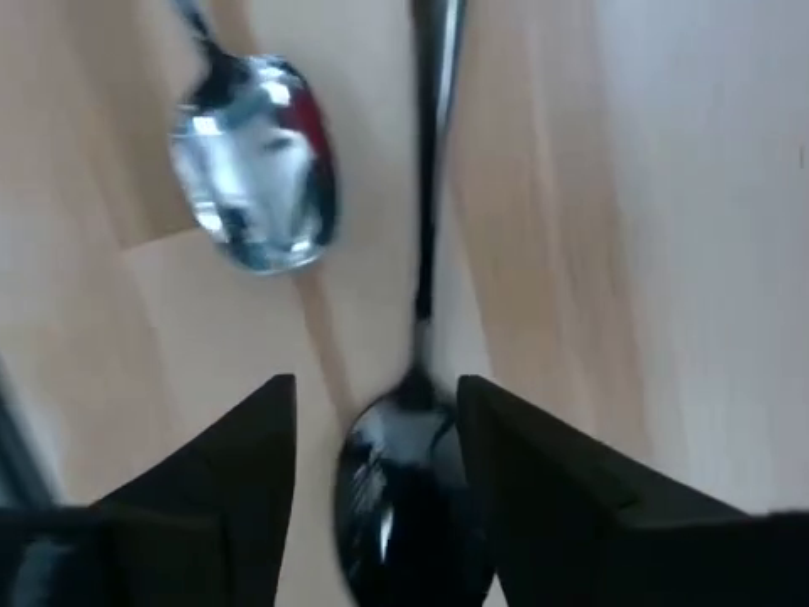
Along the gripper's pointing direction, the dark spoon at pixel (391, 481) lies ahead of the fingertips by 0.026m.
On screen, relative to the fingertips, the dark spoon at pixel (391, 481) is lower.
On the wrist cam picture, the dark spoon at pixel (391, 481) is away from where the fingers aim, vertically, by 0.040m down.
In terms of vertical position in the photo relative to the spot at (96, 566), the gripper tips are further up.
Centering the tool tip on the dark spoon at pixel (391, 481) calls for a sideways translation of 0.007m right.
